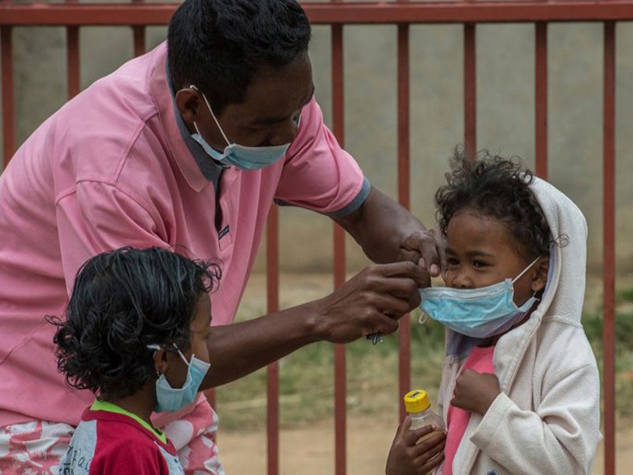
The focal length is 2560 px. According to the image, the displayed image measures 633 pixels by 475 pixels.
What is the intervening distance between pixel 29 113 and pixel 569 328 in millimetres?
12198

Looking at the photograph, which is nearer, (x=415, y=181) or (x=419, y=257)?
(x=419, y=257)

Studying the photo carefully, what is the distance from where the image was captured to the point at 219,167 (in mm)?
5971

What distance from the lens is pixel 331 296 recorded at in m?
5.93

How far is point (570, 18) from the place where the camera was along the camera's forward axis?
7653 mm

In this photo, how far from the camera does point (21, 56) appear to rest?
688 inches

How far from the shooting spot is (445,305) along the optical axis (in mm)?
5898

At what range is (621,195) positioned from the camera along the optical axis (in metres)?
17.5

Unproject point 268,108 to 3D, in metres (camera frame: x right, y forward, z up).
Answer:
(-0.10, 5.61, 0.28)

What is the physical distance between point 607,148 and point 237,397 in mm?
5936

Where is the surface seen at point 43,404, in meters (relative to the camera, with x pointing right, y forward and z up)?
(-0.63, 5.91, -0.38)

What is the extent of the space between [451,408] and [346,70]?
1144 cm

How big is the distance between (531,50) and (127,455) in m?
12.4

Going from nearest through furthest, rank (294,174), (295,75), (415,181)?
(295,75), (294,174), (415,181)

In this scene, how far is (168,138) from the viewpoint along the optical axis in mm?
5791

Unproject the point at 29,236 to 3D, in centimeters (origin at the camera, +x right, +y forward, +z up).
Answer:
(-66, 587, 0)

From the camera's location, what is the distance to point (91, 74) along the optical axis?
17.7m

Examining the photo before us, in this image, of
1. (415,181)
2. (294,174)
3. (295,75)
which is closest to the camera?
(295,75)

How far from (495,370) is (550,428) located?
297 millimetres

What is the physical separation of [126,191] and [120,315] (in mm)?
486

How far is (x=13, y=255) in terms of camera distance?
5885 millimetres

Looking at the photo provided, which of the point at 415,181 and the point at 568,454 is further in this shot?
the point at 415,181

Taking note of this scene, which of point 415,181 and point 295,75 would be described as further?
point 415,181
